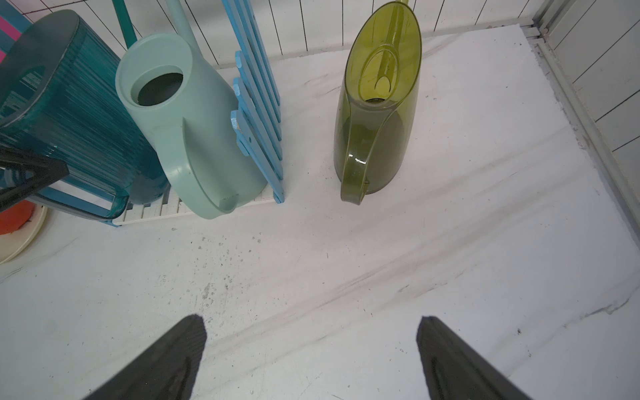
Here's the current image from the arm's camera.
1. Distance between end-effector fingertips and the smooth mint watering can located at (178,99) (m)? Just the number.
0.214
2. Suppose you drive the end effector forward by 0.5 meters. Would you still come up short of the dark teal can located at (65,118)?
No
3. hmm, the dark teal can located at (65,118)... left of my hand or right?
left
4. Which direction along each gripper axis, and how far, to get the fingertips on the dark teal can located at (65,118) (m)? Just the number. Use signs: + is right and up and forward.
-0.273, 0.053, 0.191
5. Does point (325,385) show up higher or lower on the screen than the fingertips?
Lower
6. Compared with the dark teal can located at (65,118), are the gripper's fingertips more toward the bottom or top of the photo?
Bottom
